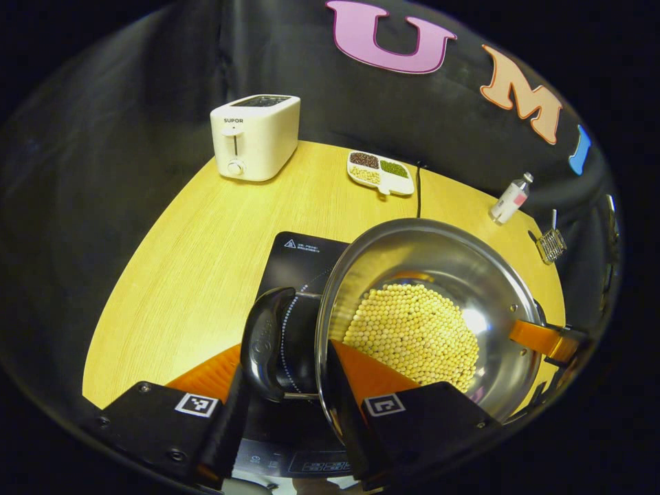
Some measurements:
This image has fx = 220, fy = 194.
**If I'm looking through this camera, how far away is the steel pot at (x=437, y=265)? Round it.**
I'd say 23 centimetres.

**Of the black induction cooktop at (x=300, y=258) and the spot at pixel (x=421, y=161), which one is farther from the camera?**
The spot at pixel (x=421, y=161) is the more distant one.

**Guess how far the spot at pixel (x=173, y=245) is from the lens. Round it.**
Depth: 27 centimetres.

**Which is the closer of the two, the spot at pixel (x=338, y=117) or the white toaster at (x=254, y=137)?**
Should be the white toaster at (x=254, y=137).

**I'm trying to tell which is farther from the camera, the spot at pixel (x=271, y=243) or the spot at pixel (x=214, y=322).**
The spot at pixel (x=271, y=243) sits farther back.

